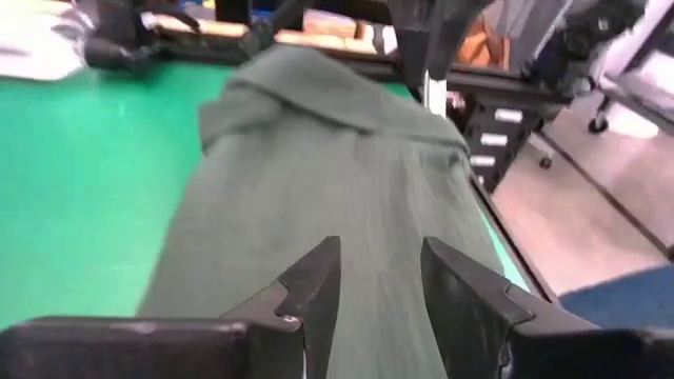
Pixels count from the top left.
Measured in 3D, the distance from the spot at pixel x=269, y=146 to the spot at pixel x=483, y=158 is 41.3 cm.
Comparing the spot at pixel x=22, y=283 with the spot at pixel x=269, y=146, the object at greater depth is the spot at pixel x=269, y=146.
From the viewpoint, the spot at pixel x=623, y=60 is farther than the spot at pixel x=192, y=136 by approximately 193.9 cm.
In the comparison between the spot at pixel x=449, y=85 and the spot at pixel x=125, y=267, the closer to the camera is the spot at pixel x=125, y=267.
